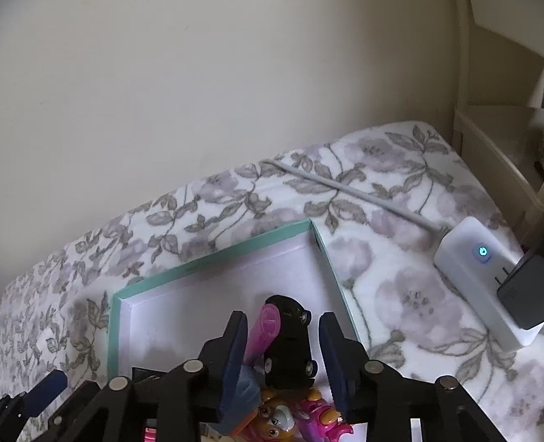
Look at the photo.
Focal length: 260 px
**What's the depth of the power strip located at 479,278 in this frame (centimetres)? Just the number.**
13.6

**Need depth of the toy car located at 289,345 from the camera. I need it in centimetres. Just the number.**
15.1

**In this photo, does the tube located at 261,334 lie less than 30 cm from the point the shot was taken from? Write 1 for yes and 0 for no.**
1

